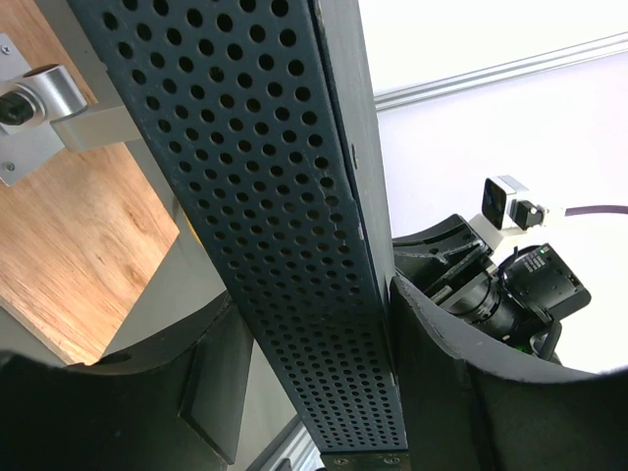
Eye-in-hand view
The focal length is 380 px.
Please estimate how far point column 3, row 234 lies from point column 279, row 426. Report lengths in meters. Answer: About 0.608 meters
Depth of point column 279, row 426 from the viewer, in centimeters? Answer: About 75.0 centimeters
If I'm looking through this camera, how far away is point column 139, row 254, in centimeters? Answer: About 44.6 centimeters
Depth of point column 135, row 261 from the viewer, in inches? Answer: About 17.3 inches
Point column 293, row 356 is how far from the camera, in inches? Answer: About 5.1 inches
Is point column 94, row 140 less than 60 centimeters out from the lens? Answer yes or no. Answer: Yes
